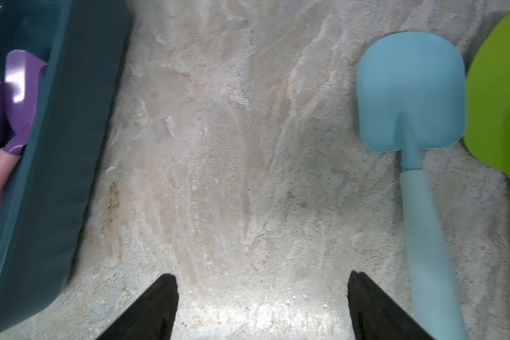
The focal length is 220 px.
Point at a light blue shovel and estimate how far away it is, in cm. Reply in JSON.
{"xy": [412, 67], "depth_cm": 16.9}
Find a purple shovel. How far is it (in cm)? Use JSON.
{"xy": [23, 66], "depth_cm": 22.2}
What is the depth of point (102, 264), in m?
0.211
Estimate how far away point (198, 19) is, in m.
0.219
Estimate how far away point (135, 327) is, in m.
0.070
